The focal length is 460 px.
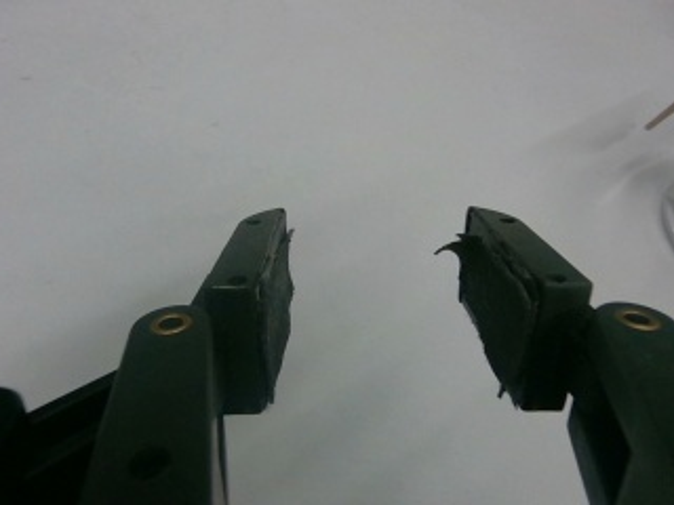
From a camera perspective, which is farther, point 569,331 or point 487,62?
point 487,62

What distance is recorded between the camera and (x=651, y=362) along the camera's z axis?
0.198 feet

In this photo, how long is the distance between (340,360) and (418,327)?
0.035 m

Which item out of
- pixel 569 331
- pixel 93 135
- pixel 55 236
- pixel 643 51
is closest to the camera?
pixel 569 331

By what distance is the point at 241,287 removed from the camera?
0.078 metres

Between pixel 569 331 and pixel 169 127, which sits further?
pixel 169 127

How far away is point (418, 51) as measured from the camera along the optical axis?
0.269 m

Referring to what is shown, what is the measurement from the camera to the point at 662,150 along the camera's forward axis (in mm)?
274

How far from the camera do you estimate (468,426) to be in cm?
16.2

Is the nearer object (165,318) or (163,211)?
(165,318)

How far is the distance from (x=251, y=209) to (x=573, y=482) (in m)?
0.159

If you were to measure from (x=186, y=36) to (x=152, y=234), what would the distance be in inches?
4.65

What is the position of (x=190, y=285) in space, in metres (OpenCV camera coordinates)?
(-0.053, 0.012, 0.167)

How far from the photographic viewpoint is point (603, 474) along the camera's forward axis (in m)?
0.063

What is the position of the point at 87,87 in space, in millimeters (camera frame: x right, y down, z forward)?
(-110, -73, 202)

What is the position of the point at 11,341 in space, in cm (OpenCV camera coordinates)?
(-10.2, 2.8, 14.5)

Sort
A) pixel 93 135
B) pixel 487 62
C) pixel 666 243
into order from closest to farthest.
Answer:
pixel 93 135 < pixel 666 243 < pixel 487 62

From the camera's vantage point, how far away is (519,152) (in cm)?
24.3

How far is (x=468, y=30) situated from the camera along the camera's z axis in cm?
29.3

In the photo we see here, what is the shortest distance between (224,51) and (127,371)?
20.8cm

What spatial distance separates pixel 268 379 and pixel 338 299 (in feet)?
0.310

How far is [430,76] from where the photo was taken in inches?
10.21

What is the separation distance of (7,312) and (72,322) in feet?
0.066
